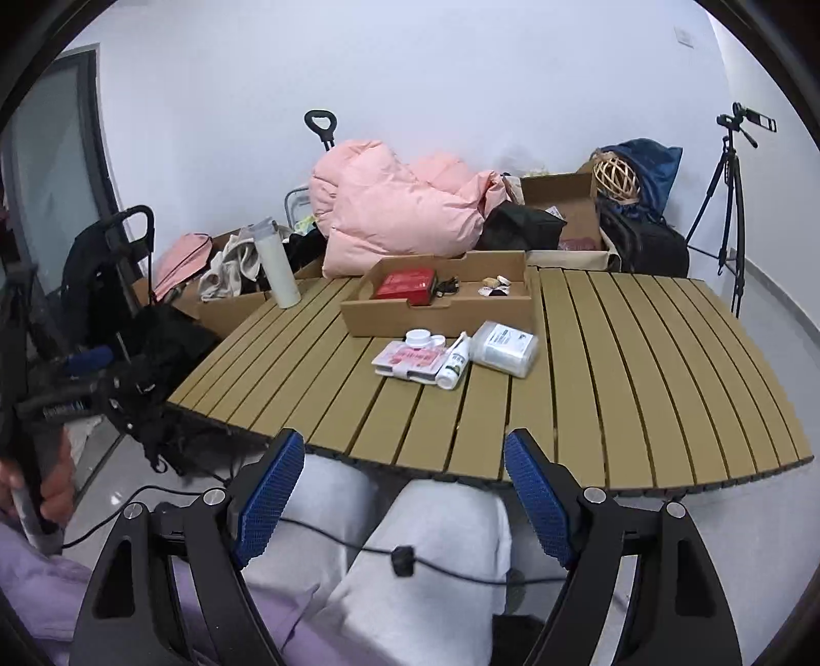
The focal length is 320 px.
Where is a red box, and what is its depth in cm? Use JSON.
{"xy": [414, 285], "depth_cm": 58.3}
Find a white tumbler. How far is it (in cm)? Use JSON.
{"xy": [266, 234], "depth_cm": 62.1}
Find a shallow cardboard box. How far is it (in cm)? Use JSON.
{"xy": [456, 313], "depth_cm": 45.9}
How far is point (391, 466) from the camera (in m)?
0.326
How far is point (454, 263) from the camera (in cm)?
62.4
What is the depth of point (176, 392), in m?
0.528
